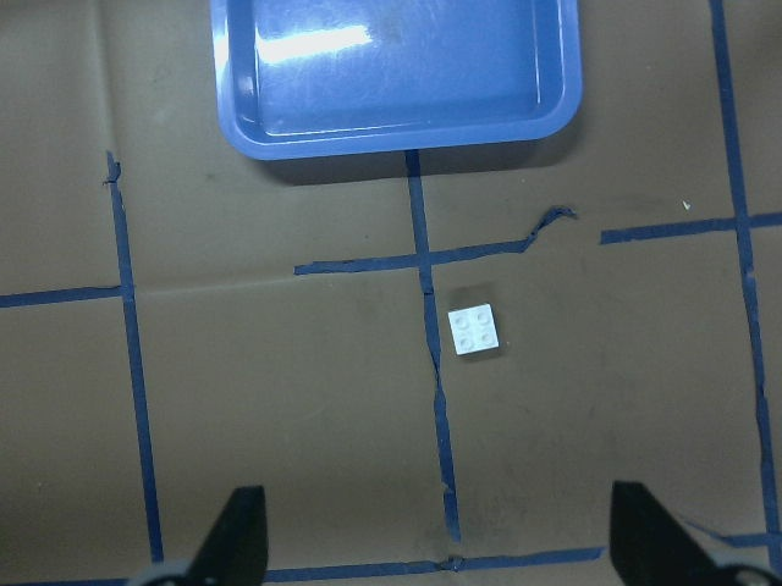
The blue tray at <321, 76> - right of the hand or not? no
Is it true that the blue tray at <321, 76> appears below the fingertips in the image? No.
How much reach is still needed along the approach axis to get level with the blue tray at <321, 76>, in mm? Around 301mm forward.
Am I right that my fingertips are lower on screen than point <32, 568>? No.
